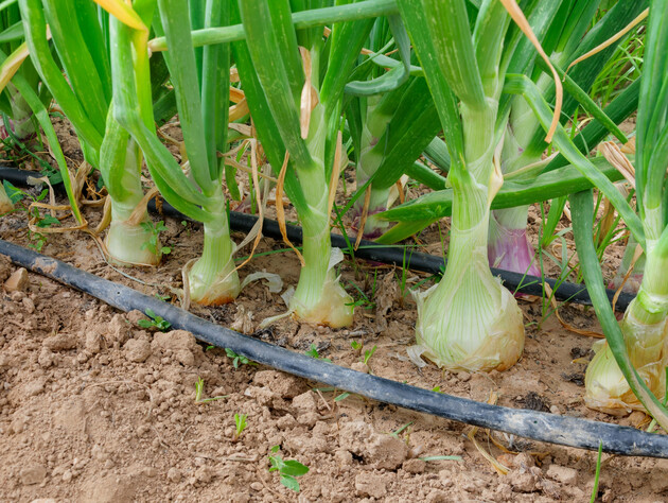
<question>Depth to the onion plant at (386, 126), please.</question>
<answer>Around 81.4 centimeters.</answer>
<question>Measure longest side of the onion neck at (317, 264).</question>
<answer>It measures roughly 12.2 centimeters.</answer>
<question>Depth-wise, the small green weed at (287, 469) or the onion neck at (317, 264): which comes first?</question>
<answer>It looks like the small green weed is nearer.</answer>
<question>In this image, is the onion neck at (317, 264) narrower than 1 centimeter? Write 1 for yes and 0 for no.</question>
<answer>0</answer>
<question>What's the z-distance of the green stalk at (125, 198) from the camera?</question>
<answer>I'd say 78.9 centimeters.</answer>
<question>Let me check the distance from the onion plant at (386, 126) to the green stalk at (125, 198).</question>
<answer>Roughly 22.5 centimeters in a straight line.</answer>
